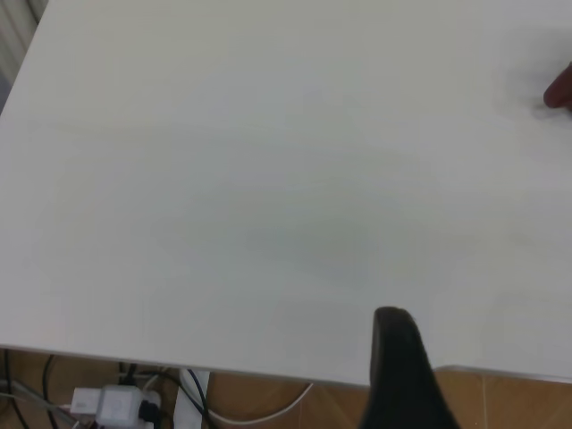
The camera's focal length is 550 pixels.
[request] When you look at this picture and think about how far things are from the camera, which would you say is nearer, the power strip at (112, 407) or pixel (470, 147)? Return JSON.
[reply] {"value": "pixel (470, 147)"}
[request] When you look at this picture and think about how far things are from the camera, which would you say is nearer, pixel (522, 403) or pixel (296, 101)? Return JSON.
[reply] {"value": "pixel (296, 101)"}
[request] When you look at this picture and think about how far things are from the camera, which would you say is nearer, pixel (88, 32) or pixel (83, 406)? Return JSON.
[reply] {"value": "pixel (88, 32)"}
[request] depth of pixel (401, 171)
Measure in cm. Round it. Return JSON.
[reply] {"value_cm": 55}
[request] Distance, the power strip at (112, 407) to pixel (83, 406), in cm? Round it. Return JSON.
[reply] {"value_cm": 6}
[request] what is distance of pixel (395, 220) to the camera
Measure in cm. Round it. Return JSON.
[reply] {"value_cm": 52}
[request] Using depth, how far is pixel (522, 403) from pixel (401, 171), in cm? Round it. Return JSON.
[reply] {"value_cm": 94}
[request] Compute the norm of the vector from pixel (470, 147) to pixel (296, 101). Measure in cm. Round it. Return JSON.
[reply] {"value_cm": 19}
